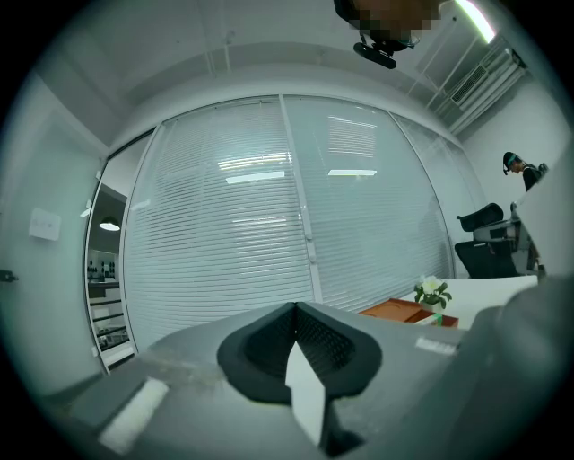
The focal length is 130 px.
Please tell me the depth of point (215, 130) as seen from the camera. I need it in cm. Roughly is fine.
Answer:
~71 centimeters.
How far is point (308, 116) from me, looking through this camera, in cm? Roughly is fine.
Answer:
~76 centimeters.
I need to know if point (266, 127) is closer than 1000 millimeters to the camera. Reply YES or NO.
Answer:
YES.
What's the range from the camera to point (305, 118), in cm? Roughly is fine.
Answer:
~76 centimeters.
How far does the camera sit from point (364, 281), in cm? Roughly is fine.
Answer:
~55 centimeters.
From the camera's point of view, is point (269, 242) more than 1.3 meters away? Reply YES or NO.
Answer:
NO.
